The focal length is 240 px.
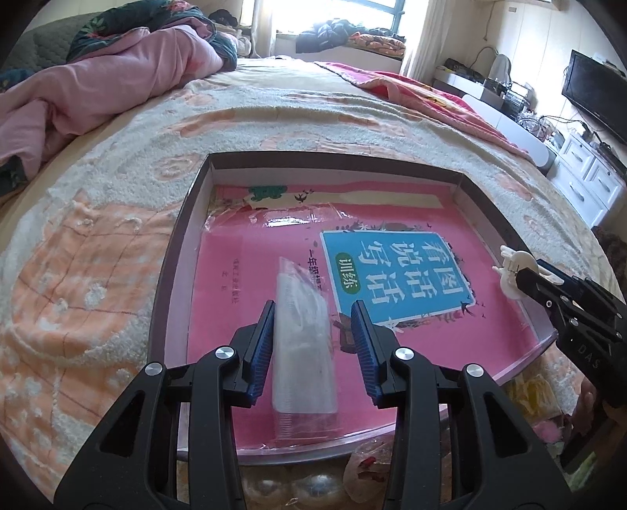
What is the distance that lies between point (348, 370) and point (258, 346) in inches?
2.55

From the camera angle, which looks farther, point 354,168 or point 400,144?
point 400,144

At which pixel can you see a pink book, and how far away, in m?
[242,283], 0.153 m

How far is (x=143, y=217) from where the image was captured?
190mm

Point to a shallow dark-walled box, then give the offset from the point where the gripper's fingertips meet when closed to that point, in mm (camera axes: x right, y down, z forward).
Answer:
[183, 220], offset (-84, -54, 11)

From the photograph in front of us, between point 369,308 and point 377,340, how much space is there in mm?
67

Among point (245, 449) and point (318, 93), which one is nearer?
point (245, 449)

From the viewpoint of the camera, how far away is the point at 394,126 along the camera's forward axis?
1.394 ft

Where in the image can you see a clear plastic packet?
[301, 334]

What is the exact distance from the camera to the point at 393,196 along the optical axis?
0.249 meters

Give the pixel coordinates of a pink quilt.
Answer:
(97, 90)

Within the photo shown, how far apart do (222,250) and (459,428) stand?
0.172 meters

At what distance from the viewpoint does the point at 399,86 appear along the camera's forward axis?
1.814 feet

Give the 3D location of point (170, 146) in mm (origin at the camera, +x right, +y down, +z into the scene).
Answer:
(-206, -150, 284)

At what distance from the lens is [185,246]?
0.140 meters

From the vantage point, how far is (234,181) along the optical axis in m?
0.218

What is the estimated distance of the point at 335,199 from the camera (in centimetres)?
22.9

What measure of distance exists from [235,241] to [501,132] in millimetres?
2126

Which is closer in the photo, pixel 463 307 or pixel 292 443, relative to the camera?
pixel 292 443

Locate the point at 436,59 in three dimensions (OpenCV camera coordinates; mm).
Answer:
(1404, -2161, 1813)

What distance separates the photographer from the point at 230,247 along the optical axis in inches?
6.74
